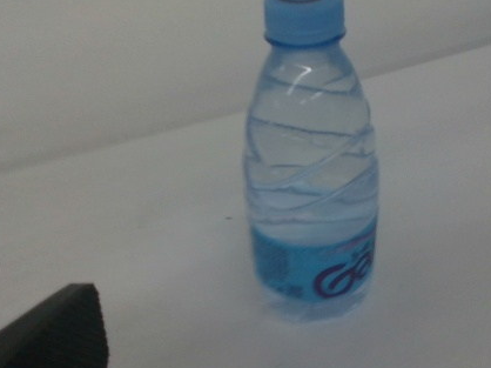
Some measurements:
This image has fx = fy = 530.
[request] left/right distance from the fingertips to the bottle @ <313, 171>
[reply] Right by 0.6 centimetres
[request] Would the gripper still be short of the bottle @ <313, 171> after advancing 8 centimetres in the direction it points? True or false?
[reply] True
